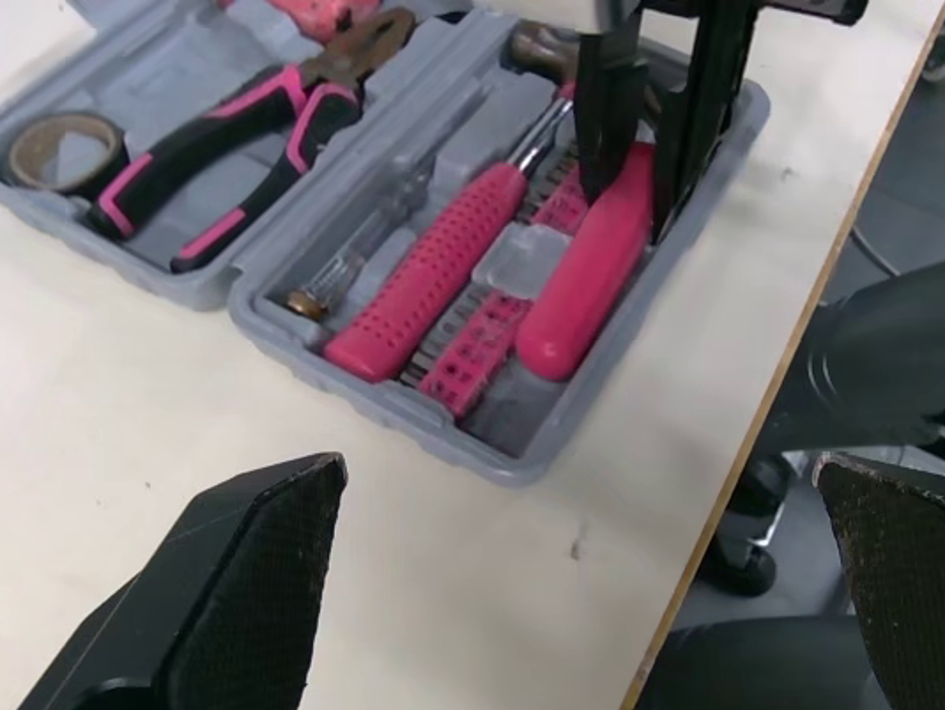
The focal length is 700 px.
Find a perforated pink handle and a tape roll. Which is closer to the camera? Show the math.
Perforated pink handle: at (567, 317), depth ≈ 22.4 cm
Tape roll: at (61, 137), depth ≈ 26.2 cm
Compare the depths: 22.4 < 26.2
Closer: perforated pink handle
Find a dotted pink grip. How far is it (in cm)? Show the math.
Position in the image: (386, 331)
Edges: (409, 252), (456, 293)
Span in pixels = √((456 − 409)² + (293 − 252)²) = 62 px
True span ≈ 2.2 cm
Depth = focal length × true span ÷ span in pixels = 700 × 2.2 ÷ 62 = 24.8 cm
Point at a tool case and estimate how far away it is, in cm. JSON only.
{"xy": [450, 107], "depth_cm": 27.6}
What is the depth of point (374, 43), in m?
0.290
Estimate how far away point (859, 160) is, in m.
0.298
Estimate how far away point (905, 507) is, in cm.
8.3
